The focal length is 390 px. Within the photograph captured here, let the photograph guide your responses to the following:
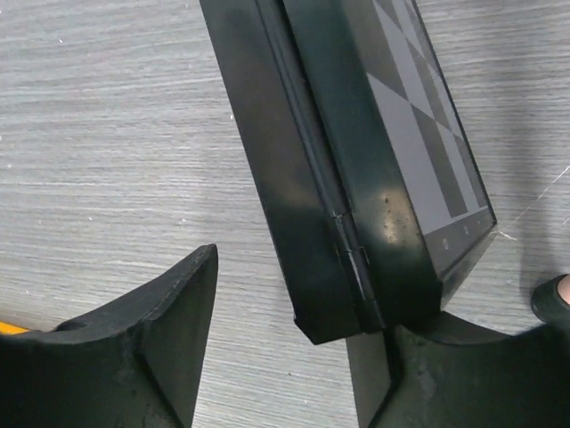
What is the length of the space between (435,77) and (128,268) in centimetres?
21.3

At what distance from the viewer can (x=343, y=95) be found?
82 mm

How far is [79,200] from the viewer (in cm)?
26.9

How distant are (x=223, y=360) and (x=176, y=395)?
0.491 feet

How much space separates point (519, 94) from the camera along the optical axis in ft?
0.626

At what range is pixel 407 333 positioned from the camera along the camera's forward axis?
0.234 feet

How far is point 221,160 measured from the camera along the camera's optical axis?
23.7cm

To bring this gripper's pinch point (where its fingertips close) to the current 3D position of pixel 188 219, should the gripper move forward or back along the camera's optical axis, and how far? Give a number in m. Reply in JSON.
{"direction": "forward", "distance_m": 0.093}

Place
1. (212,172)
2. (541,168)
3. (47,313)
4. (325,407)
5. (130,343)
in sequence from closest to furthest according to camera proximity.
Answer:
(130,343), (541,168), (325,407), (212,172), (47,313)

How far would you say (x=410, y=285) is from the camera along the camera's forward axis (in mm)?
80

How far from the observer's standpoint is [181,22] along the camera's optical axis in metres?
0.249

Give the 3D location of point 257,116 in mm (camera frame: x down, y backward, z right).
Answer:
(-22, -87, -6)

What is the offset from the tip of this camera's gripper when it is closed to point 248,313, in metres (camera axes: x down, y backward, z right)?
(0.042, -0.079, -0.018)

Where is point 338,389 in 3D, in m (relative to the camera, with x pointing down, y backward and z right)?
(0.096, -0.211, 0.030)

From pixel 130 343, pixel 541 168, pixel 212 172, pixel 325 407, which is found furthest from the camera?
pixel 212 172

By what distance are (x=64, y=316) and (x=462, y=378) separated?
288 mm

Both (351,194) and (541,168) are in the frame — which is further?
(541,168)

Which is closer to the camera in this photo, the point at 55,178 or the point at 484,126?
the point at 484,126

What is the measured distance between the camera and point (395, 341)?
0.072 metres

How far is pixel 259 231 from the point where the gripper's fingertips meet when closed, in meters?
0.080

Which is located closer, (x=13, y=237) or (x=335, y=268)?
(x=335, y=268)

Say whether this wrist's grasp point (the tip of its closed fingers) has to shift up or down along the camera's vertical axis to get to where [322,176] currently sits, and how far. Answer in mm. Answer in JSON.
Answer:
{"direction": "up", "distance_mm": 25}

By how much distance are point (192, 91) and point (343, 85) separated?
18.5 cm

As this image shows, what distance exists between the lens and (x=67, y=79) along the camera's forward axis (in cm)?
27.6

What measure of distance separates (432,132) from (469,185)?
0.041 m

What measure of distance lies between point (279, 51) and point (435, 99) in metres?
0.084

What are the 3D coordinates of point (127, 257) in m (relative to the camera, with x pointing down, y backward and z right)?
(0.029, -0.255, -0.104)
